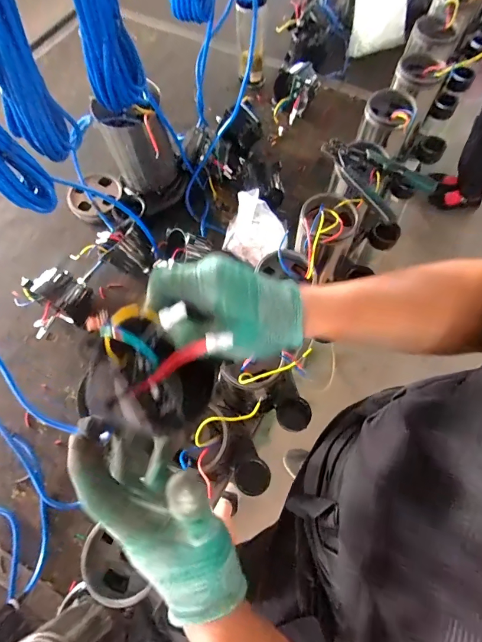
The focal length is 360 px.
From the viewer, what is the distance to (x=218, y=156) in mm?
791

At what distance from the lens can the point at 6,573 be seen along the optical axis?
0.545 m

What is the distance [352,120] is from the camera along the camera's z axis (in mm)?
877

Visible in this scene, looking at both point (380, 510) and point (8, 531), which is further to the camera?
point (8, 531)

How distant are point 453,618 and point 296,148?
0.845 m

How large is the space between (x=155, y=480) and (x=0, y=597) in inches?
17.34

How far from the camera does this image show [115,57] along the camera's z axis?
44.8cm

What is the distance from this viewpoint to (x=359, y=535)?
1.093 ft

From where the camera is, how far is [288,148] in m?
0.834

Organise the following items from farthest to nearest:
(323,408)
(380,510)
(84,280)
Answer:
(323,408) → (84,280) → (380,510)

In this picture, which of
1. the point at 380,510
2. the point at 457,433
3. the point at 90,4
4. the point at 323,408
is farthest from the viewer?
the point at 323,408

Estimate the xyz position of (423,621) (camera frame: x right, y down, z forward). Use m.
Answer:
(0.113, 0.187, 0.226)

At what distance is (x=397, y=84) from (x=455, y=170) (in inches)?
45.76

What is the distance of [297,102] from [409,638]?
3.061 ft

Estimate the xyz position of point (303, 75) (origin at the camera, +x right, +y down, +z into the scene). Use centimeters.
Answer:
(14.3, -55.6, 82.4)

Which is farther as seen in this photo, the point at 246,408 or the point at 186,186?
the point at 186,186

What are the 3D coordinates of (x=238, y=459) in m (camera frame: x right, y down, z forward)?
(-0.003, 0.222, 0.581)

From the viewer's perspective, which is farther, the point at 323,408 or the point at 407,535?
the point at 323,408

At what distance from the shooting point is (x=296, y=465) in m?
1.241

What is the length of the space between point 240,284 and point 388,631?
0.876ft

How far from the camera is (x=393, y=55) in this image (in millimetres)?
981

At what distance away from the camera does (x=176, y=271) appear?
293mm

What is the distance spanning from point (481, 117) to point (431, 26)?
0.863 metres
